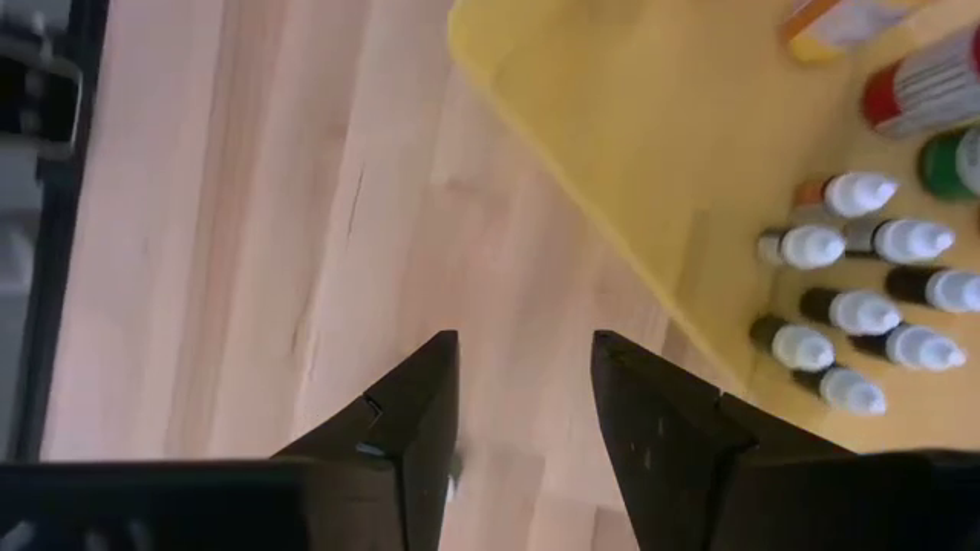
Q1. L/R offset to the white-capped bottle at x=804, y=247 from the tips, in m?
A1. right by 0.117

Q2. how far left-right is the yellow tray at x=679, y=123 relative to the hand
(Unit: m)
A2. right by 0.081

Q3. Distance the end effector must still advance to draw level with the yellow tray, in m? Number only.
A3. 0.154

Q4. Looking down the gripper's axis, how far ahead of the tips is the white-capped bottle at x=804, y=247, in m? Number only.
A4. 0.095

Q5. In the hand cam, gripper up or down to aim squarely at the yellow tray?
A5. up

